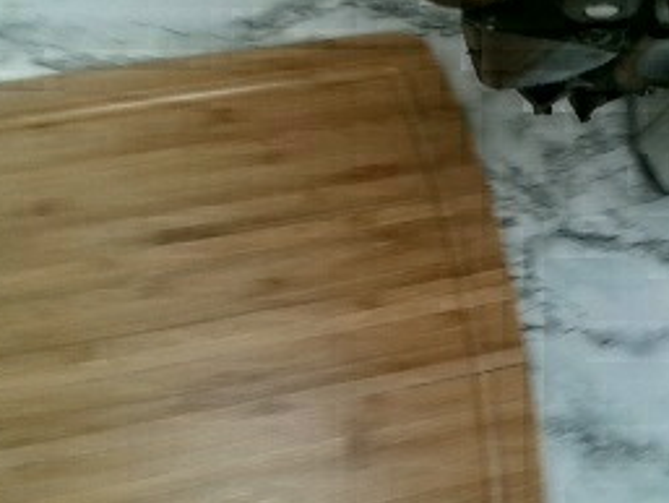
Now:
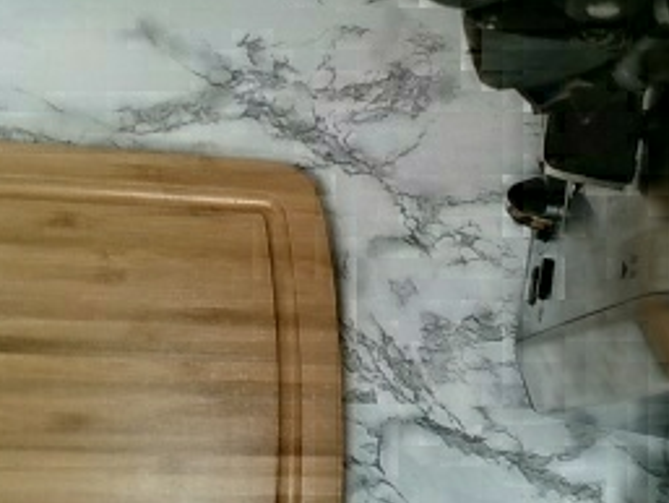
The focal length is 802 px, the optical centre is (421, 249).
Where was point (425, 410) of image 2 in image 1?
[561, 223]
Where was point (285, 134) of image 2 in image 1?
[382, 13]
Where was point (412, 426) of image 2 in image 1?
[554, 238]
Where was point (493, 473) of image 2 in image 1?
[632, 262]
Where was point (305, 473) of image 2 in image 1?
[480, 285]
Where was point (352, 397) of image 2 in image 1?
[498, 223]
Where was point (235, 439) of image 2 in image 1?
[414, 270]
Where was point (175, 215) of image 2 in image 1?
[312, 94]
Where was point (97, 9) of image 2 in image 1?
out of view
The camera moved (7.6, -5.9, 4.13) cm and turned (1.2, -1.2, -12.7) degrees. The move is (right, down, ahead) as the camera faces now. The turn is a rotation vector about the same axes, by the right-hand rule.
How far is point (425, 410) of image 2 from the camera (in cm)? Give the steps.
In image 1: (561, 223)
Lens distortion: small
With the camera's turn undone = (561, 223) rotated by (-1.2, 1.2, 12.7) degrees = (579, 273)
Parallax in x = 579 - 425 = 154 px
Pixels from centre = 579 - 421 = 158 px
Depth = (focal length * move right - pixels from centre * move ahead) / parallax = (802 * 7.6 - 158 * 4.13) / 154 = (6095.2 - 652.54) / 154 = 5442.66 / 154 = 35.3 cm
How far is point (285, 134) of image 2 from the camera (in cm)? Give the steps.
In image 1: (382, 13)
Lens distortion: small
With the camera's turn undone = (382, 13) rotated by (-1.2, 1.2, 12.7) degrees = (450, 30)
Parallax in x = 450 - 285 = 165 px
Pixels from centre = 450 - 421 = 29 px
Depth = (focal length * move right - pixels from centre * move ahead) / parallax = (802 * 7.6 - 29 * 4.13) / 165 = (6095.2 - 119.77) / 165 = 5975.43 / 165 = 36.2 cm
